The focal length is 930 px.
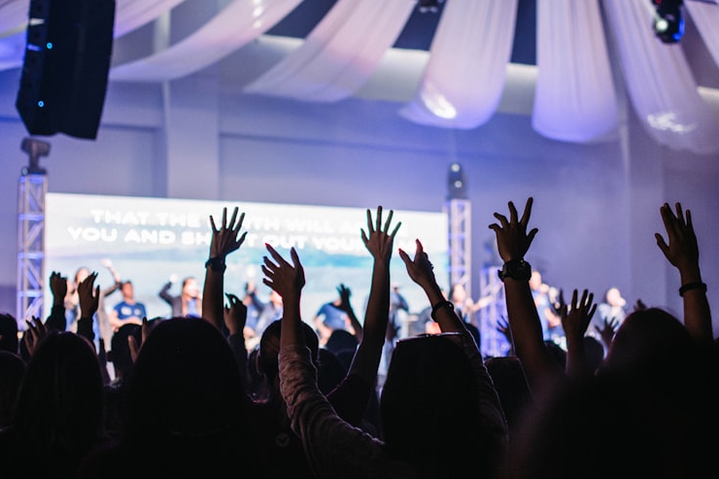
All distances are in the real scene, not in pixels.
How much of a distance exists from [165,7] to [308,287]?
336 cm

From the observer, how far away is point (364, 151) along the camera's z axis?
12.2m

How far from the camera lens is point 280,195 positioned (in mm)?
11654

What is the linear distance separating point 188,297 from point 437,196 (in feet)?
14.9

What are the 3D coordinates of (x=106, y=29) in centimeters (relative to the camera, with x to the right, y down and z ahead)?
(-171, -142, 638)

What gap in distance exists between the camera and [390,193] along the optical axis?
484 inches

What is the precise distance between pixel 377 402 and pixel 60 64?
4.12 metres

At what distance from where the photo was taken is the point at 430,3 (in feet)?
25.6

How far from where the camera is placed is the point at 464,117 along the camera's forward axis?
1076 cm

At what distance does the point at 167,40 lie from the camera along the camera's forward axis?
10.4 metres

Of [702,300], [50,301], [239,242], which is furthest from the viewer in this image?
[50,301]

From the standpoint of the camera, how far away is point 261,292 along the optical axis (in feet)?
33.5

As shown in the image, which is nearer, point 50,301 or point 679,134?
point 50,301

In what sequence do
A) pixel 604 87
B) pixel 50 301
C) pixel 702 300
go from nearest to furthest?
pixel 702 300
pixel 50 301
pixel 604 87

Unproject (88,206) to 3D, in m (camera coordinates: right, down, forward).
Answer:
(-2.74, -0.33, 9.50)

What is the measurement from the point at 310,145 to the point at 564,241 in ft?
12.5

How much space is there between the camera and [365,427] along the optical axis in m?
2.52

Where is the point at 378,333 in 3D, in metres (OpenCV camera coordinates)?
(0.04, 0.22, 2.20)

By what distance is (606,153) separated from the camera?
13.1 metres

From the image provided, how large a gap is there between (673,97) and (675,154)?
2.52 m

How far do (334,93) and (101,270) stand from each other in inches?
129

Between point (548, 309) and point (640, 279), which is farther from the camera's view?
point (640, 279)

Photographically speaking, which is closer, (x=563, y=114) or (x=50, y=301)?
(x=50, y=301)
